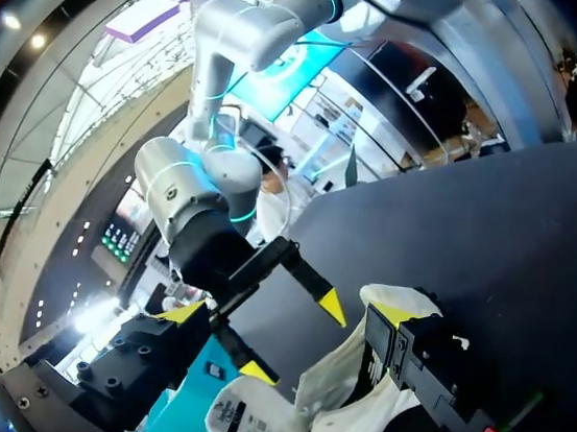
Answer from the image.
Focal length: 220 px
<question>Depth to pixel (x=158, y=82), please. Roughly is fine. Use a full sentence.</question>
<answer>In camera coordinates, pixel (x=158, y=82) has a depth of 3930 mm.</answer>
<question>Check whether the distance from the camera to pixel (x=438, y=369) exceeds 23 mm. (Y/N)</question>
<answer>Y</answer>
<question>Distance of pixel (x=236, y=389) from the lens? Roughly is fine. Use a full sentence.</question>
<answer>The depth at pixel (x=236, y=389) is 136 mm.</answer>
